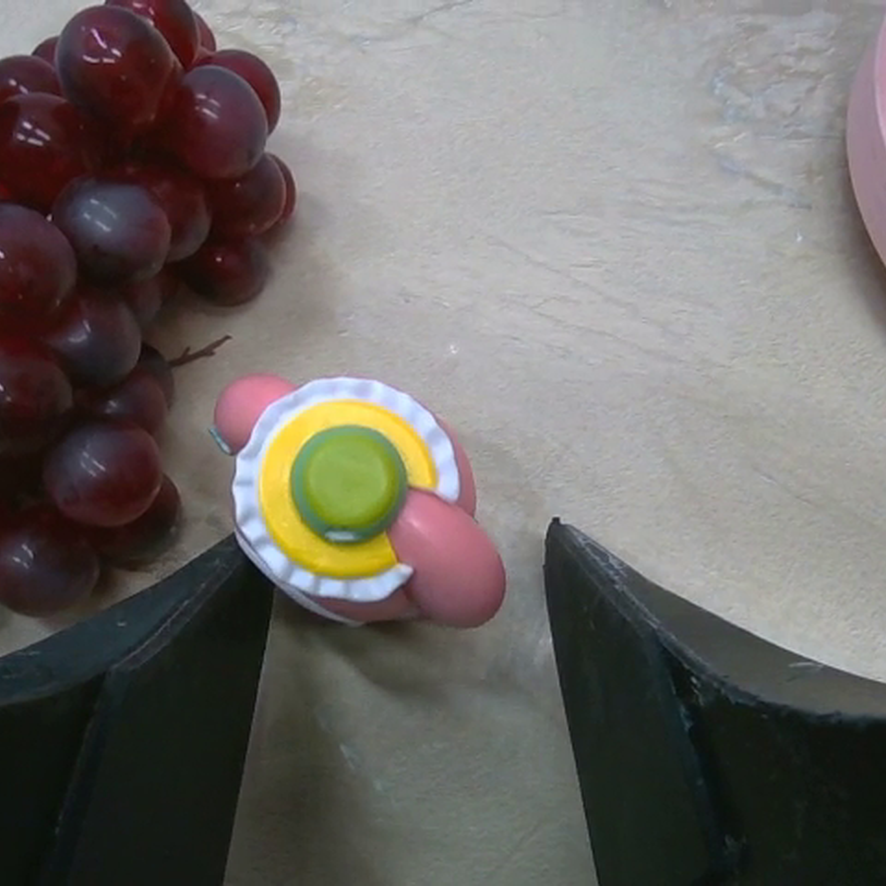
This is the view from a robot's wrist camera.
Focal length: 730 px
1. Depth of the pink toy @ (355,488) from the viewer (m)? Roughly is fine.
0.10
